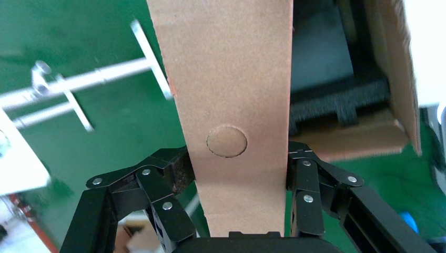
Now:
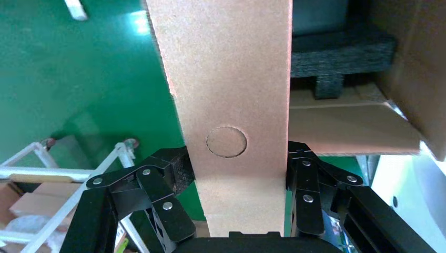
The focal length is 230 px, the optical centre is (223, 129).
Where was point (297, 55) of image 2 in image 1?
[318, 99]
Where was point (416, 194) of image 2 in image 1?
out of view
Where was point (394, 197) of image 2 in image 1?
out of view
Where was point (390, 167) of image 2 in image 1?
out of view
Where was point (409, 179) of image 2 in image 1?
out of view
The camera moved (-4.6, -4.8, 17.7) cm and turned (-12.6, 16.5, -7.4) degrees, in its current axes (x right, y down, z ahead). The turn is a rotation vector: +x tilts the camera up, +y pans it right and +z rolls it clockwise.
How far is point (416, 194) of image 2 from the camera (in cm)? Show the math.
In image 1: out of view, so can't triangulate
Estimated depth ≈ 76.0 cm
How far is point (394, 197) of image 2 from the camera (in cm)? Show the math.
In image 1: out of view, so can't triangulate
Estimated depth ≈ 89.1 cm
